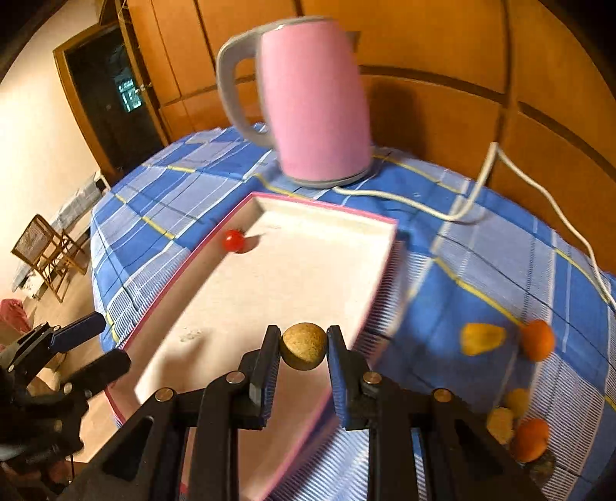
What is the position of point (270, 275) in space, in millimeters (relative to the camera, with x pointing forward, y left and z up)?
(239, 33, -6)

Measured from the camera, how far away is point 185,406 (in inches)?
2.56

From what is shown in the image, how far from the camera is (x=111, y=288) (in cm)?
27.8

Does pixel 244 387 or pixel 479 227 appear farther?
pixel 479 227

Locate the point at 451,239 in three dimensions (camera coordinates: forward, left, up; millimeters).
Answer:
(232, -170, 34)

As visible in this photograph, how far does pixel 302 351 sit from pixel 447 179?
34.5 cm

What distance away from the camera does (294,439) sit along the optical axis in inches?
5.54

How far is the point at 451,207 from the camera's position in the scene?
263mm

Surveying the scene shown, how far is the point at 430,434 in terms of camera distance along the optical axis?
0.055m

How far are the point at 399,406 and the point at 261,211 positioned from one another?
0.930 ft

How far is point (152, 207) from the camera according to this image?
1.355 ft

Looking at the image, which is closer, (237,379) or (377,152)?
(237,379)

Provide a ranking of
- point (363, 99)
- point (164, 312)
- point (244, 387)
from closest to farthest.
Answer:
1. point (244, 387)
2. point (164, 312)
3. point (363, 99)

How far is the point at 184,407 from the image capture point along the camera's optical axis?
0.064m

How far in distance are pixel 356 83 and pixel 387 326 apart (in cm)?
27.4

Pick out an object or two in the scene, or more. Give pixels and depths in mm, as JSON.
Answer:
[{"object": "red cherry tomato", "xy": [234, 241], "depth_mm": 255}, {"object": "yellow fruit", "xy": [483, 338], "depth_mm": 143}, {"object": "small round brown fruit", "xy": [303, 346], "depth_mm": 109}, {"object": "pink-rimmed white tray", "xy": [308, 278], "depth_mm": 230}]

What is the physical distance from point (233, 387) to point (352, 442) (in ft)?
0.357

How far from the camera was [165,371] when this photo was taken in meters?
0.187
